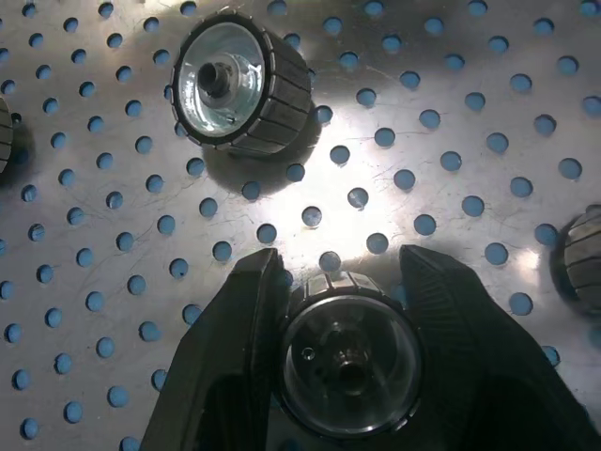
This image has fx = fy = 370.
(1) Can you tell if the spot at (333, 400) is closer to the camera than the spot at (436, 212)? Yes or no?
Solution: Yes
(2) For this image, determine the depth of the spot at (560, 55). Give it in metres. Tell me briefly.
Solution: It's roughly 0.12 metres from the lens.
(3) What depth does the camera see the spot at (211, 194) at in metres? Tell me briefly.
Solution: 0.12 metres, roughly.
